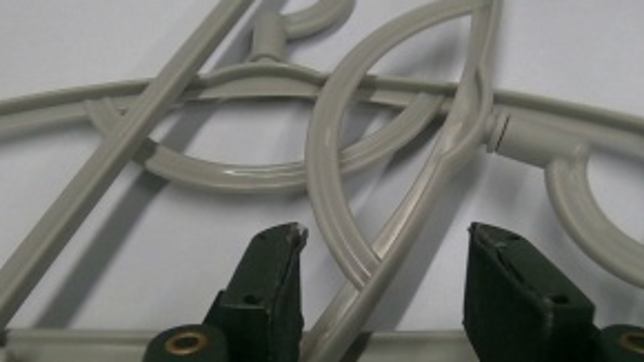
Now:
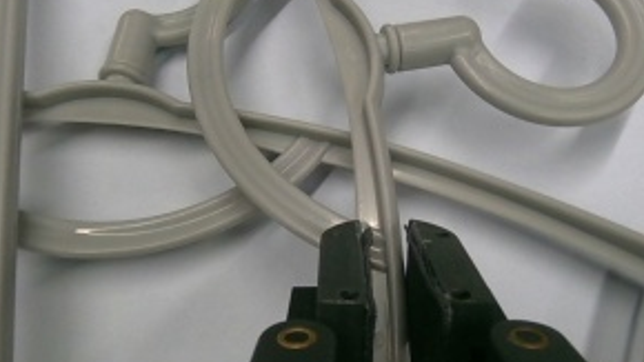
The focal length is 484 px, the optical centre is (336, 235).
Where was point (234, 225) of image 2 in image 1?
[377, 162]
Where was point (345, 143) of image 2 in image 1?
[458, 93]
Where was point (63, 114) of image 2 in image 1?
[224, 91]
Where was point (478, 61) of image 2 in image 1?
moved
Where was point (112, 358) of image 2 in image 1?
hidden
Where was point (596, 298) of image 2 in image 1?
out of view
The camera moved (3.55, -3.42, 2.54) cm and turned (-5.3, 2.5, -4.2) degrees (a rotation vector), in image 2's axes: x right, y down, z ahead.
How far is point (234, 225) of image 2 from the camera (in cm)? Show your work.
Same point in image 1: (377, 162)
Lens distortion: small
With the camera's turn undone = (377, 162) rotated by (5.3, -2.5, 4.2) degrees = (363, 118)
Shift in x = 363 - 234 = 129 px
Pixels from centre = 363 - 336 = 27 px
Depth = (focal length × move right - pixels from centre × move ahead) / shift = (484 × 3.55 - 27 × 2.54) / 129 = (1718.2 - 68.58) / 129 = 1649.62 / 129 = 12.8 cm
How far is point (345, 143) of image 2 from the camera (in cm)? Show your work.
Same point in image 1: (458, 93)
Lens distortion: small
With the camera's turn undone = (458, 93) rotated by (5.3, -2.5, 4.2) degrees = (451, 54)
Shift in x = 451 - 345 = 106 px
Pixels from centre = 451 - 336 = 115 px
Depth = (focal length × move right - pixels from centre × move ahead) / shift = (484 × 3.55 - 115 × 2.54) / 106 = (1718.2 - 292.1) / 106 = 1426.1 / 106 = 13.5 cm
